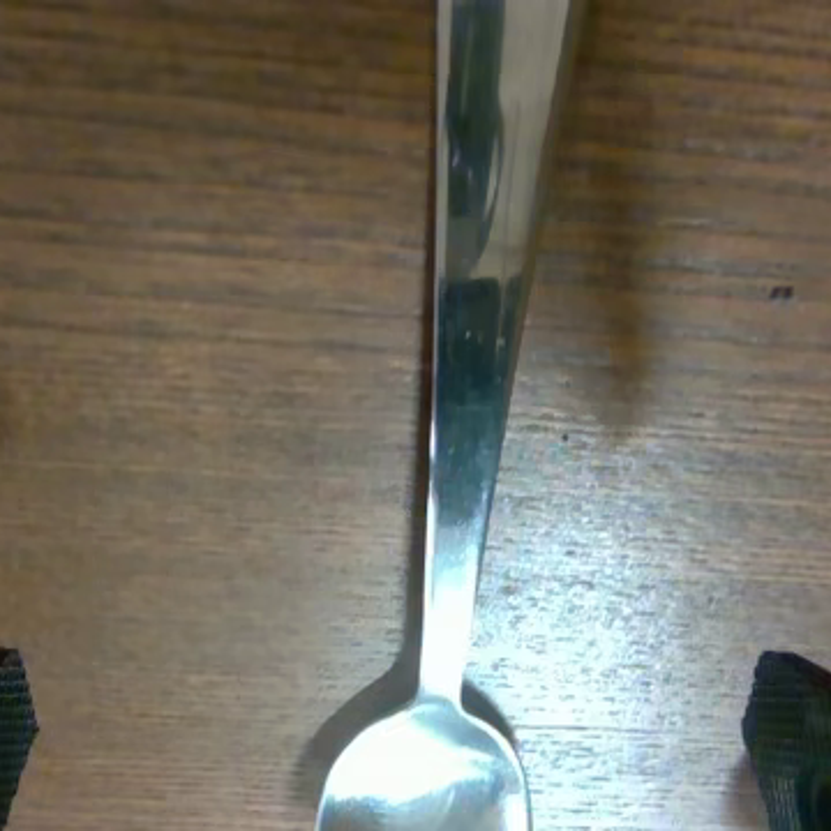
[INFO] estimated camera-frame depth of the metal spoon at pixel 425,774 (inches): 5.4
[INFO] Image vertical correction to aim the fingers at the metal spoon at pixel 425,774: down
